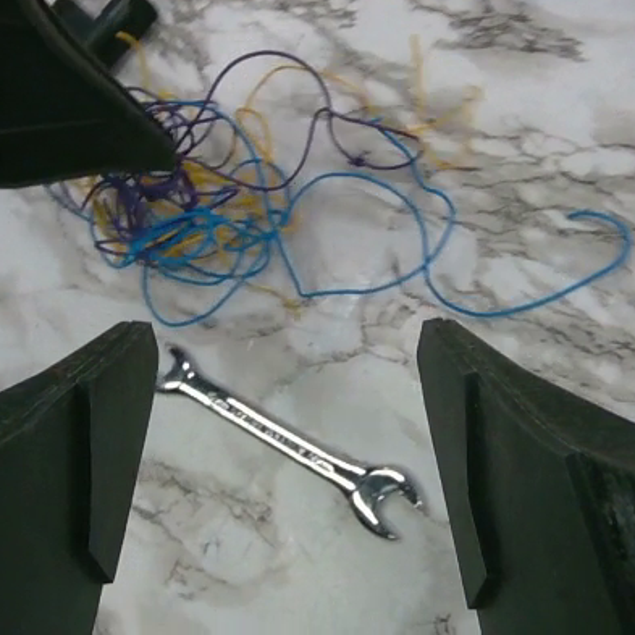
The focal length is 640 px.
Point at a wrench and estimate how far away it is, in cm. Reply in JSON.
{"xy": [291, 449], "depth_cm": 28.9}
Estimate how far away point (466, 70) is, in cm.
32.2
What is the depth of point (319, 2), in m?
0.36
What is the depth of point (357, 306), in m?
0.30
